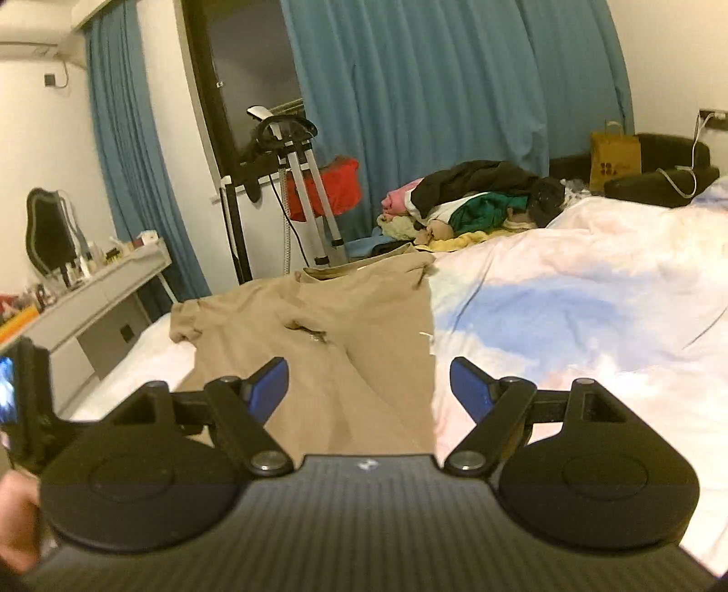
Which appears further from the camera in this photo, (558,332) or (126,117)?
(126,117)

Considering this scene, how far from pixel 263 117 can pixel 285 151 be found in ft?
0.56

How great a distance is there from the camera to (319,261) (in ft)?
4.01

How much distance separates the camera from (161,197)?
1.67 m

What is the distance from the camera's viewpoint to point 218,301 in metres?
0.65

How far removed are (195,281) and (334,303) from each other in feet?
5.51

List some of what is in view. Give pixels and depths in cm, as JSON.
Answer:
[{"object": "paper bag", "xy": [614, 155], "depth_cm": 115.6}]

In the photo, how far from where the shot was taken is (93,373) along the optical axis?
0.99 metres

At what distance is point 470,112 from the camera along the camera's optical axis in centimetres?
141.1

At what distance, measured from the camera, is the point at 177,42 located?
1.38m

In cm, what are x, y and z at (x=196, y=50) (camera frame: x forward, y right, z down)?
(151.5, -106.8, -144.1)

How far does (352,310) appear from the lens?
1.730ft

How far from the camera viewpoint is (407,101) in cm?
143.8

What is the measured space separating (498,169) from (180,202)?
174.4 centimetres

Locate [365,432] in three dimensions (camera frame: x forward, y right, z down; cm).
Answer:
(31.9, -0.4, 14.9)

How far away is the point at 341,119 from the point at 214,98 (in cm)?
87.0

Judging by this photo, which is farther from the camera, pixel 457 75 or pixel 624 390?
pixel 457 75

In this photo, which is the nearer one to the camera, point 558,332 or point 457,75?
point 558,332
